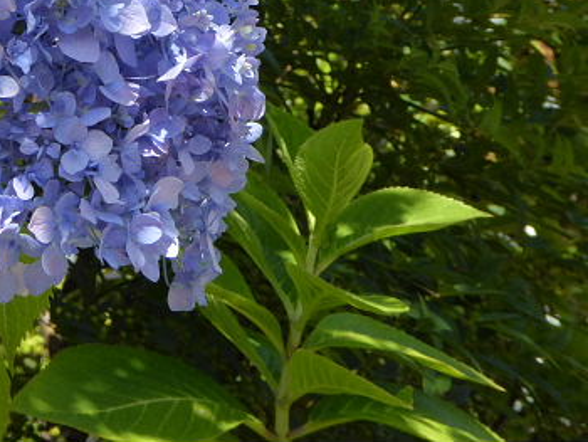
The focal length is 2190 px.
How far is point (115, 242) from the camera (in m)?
0.715
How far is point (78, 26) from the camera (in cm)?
71.2
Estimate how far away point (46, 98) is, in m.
0.712
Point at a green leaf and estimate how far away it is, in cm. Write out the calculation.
Location: (388, 343)
Opposite edges: (316, 325), (501, 389)
Apparent size = sqrt((501 - 316)**2 + (389 - 325)**2) = 196 px
Physical size ~ 8.0 cm
Distance from the camera = focal length * physical size / apparent size = 2190 * 8.0 / 196 = 89.4 cm
